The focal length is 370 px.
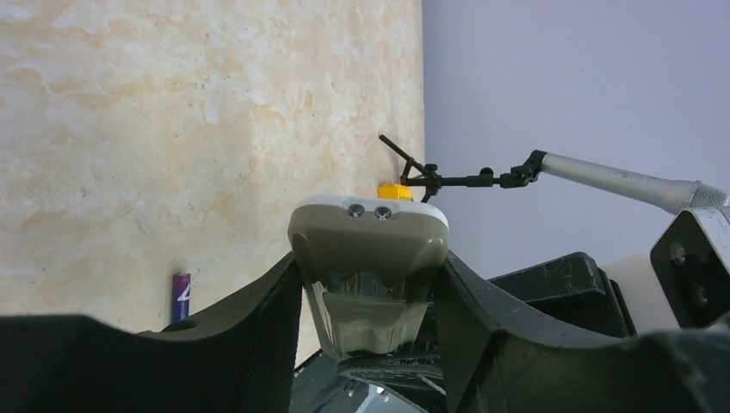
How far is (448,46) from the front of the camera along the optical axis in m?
0.789

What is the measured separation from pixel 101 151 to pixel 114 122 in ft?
0.062

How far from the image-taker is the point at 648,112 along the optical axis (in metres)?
0.653

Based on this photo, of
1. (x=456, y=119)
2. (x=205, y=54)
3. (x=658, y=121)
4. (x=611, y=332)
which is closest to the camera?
(x=611, y=332)

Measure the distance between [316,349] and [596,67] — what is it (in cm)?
68.7

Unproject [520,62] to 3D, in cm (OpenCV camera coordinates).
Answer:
(29.6, -28.6, 73.3)

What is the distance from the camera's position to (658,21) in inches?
24.98

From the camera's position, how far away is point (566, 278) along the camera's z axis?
17.5 centimetres

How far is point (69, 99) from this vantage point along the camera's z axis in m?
0.194

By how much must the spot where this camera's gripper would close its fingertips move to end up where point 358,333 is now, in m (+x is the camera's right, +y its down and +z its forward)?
(-0.005, 0.033, 0.004)

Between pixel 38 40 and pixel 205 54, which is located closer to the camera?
pixel 38 40

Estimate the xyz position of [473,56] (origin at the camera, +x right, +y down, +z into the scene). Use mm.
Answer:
(214, -312, 769)

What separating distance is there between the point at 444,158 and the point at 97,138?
2.268 ft

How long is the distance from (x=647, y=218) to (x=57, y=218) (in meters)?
0.827

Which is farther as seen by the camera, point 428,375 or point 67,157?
point 67,157

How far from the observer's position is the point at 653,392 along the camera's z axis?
0.118ft

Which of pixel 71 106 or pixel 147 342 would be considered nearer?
pixel 147 342

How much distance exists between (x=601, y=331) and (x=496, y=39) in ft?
2.363

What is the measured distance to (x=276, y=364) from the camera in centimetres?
8.9

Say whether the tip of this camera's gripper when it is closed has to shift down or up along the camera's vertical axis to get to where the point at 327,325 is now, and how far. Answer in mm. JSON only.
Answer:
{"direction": "down", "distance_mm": 29}

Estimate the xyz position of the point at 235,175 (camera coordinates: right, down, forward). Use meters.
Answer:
(-0.110, -0.026, 0.302)

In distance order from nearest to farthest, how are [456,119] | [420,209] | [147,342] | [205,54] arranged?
1. [147,342]
2. [420,209]
3. [205,54]
4. [456,119]

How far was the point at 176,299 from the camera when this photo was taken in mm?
247

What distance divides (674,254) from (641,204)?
0.636 m

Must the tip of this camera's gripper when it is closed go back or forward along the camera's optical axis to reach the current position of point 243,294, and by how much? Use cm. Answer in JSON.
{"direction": "back", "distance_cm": 5.5}

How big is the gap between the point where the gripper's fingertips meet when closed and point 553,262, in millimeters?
96

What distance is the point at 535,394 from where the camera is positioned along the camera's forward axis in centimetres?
5.7
